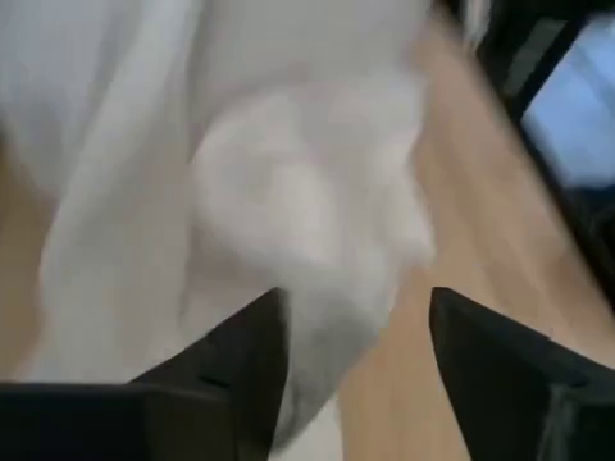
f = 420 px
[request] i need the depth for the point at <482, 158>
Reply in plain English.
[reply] Close to 39.8 cm.
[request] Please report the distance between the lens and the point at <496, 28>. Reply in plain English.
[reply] Around 61.7 cm.
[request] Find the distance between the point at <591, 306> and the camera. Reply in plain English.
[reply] It's 31.1 cm away.
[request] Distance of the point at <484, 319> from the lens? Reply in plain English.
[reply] 8.1 cm.
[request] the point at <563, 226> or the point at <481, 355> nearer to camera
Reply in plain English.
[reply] Going with the point at <481, 355>.
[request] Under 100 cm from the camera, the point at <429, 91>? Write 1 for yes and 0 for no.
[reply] 1
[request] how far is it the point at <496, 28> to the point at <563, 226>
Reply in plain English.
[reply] I'd say 39.8 cm.
